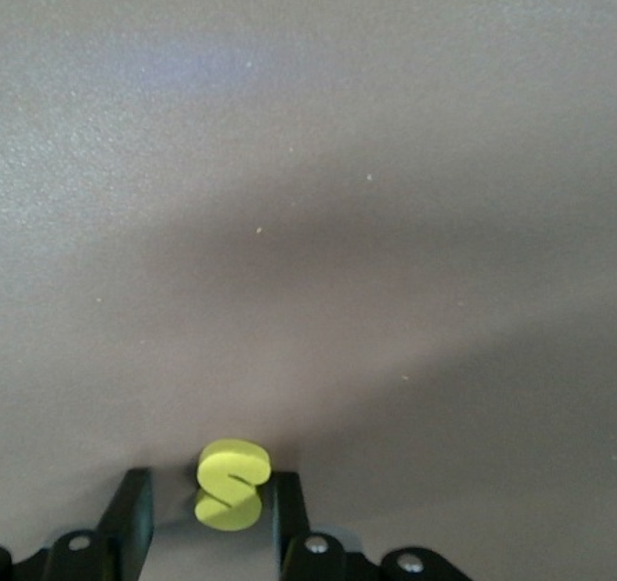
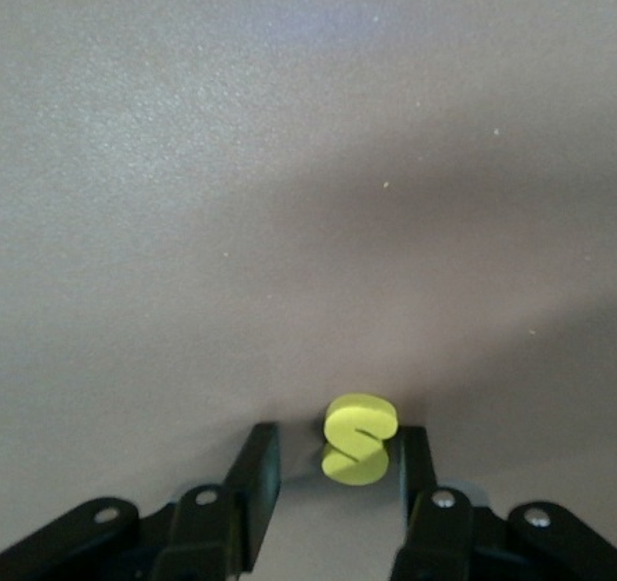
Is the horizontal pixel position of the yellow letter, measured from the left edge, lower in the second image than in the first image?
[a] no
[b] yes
a
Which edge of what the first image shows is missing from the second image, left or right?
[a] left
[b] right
b
